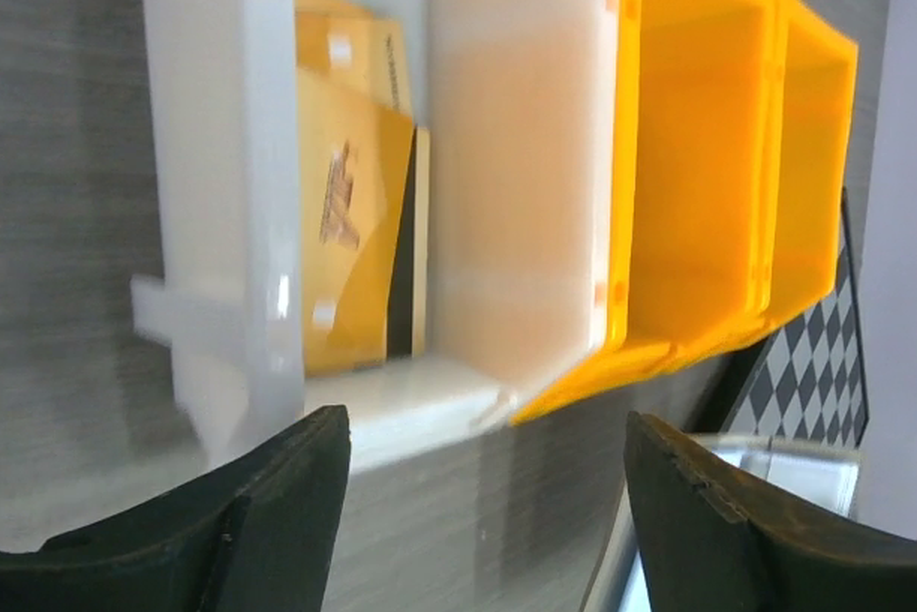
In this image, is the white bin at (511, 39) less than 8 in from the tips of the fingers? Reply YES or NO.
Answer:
YES
